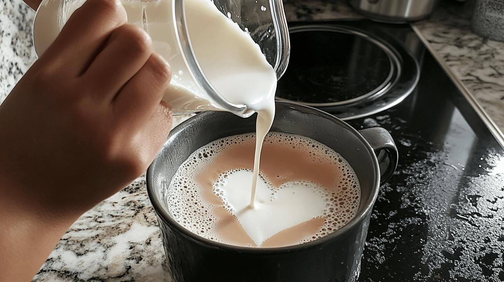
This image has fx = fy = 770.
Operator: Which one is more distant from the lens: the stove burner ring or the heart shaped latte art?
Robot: the stove burner ring
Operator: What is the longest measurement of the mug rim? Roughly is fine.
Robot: 11 centimetres
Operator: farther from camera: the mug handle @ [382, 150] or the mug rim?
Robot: the mug handle
